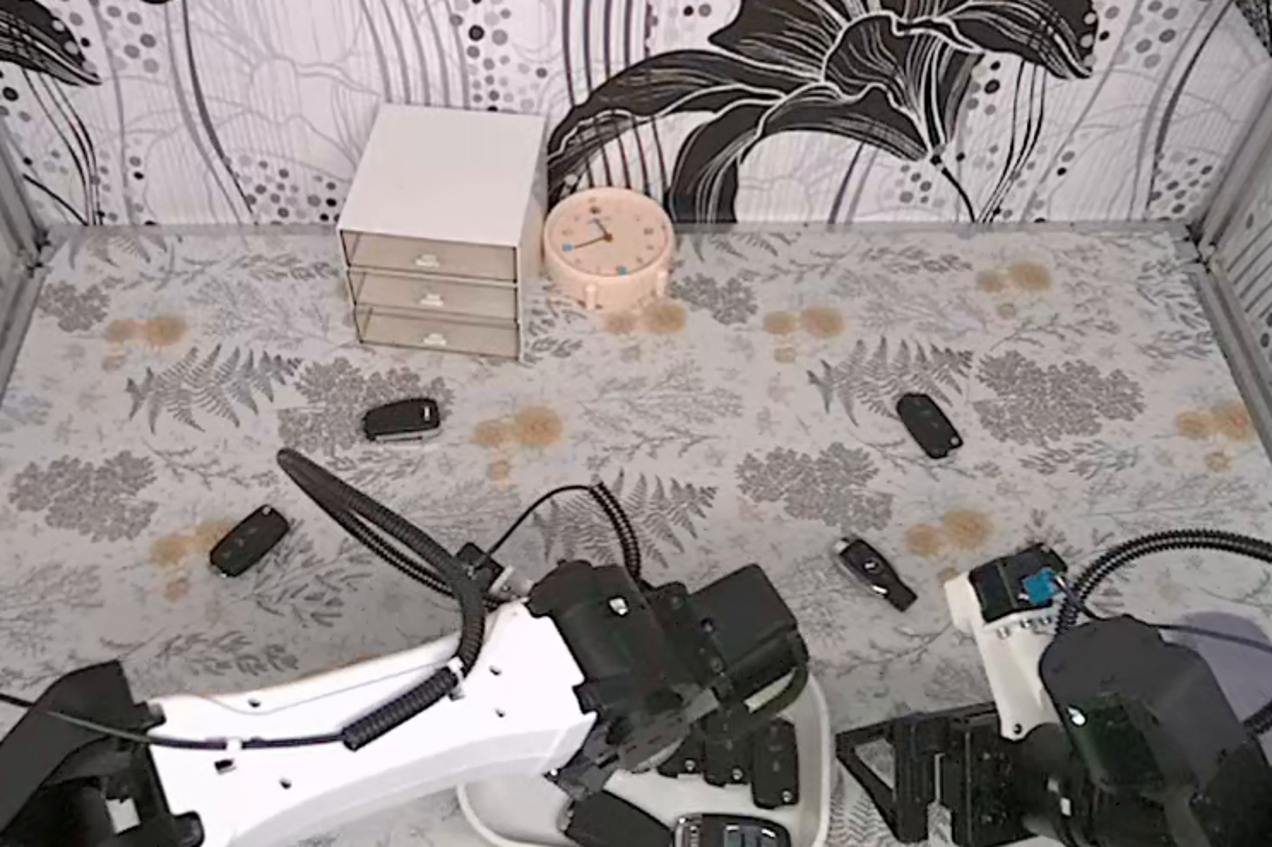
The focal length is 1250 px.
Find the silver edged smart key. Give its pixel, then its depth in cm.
(742, 842), 84.5 cm
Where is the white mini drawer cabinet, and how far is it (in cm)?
(439, 218), 105.0 cm
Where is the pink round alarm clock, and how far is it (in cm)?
(601, 250), 118.6 cm
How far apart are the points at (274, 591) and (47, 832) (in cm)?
51.6
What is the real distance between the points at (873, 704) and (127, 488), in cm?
62.6
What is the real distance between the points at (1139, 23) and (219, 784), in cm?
101.4
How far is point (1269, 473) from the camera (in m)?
1.064
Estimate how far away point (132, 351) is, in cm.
115.1
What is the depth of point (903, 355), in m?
1.141
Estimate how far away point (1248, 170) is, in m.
1.186
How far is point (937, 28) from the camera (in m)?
1.106
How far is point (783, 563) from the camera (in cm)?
100.2
